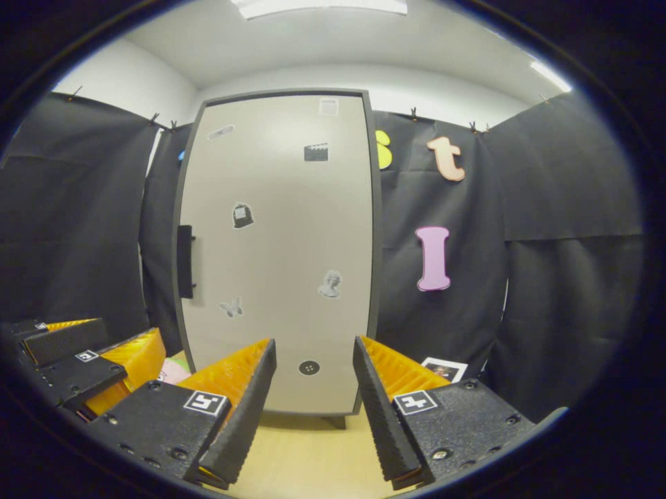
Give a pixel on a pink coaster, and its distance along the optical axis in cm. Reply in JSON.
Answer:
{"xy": [173, 371], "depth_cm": 32.9}

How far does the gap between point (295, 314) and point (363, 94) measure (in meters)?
0.45

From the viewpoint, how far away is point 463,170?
2.735 ft

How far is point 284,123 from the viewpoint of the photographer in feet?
1.03

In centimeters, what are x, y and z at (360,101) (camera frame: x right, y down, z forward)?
(5.9, -30.5, 32.3)

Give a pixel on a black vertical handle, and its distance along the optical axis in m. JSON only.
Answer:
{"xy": [186, 251], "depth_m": 0.285}

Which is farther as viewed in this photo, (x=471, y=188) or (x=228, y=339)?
(x=471, y=188)

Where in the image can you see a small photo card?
(442,369)

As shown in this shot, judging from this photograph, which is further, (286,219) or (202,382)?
(286,219)

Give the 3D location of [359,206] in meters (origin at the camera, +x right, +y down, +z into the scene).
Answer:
(0.039, -0.071, 0.323)

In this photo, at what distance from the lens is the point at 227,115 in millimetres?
298

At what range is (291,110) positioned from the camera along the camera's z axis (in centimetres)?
31.3

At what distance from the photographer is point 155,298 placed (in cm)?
85.5

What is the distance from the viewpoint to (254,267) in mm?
304

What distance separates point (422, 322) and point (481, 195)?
0.69 m

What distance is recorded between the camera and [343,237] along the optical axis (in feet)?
1.05

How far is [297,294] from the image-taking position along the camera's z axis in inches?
12.20

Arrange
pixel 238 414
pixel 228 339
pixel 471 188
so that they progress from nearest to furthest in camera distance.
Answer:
pixel 238 414, pixel 228 339, pixel 471 188

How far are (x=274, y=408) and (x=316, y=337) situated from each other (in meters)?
0.20

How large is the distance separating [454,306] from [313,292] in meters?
0.80
